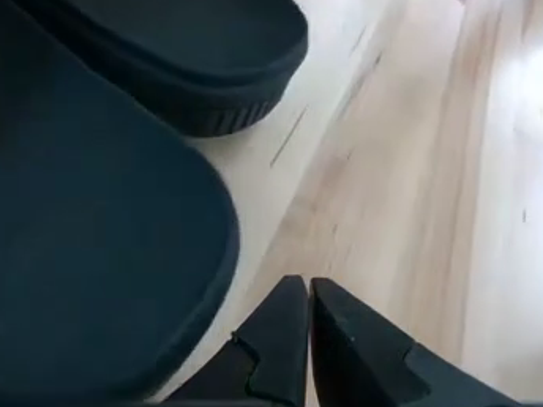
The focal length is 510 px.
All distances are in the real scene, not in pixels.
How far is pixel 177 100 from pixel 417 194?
10.6cm

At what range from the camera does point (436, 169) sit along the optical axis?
0.22m

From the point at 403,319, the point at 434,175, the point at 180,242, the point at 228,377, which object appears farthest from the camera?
the point at 434,175

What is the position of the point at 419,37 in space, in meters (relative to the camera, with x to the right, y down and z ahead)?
(0.077, -0.087, 0.268)

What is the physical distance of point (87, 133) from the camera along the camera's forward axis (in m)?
0.12

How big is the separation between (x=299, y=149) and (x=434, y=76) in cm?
10.9

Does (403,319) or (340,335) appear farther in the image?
(403,319)

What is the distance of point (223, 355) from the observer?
6.9cm

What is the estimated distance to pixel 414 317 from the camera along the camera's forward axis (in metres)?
0.17

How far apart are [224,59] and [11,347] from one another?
0.309 feet

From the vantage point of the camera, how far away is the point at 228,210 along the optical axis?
0.12m

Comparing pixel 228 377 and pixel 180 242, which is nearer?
pixel 228 377

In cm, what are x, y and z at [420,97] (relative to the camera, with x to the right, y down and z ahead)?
(6.9, -4.9, 23.9)

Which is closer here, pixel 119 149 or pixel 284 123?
pixel 119 149

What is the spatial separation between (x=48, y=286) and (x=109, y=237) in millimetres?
16

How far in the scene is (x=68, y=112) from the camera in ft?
0.39

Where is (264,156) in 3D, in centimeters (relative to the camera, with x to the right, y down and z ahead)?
(-0.2, -1.6, 17.4)

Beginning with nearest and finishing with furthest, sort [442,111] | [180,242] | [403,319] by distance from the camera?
[180,242], [403,319], [442,111]

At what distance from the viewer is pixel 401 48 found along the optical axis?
0.25m

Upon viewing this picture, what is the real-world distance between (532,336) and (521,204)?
2.62 inches

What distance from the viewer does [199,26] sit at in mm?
149

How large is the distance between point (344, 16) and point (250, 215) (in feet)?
0.43

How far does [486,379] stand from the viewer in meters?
0.17
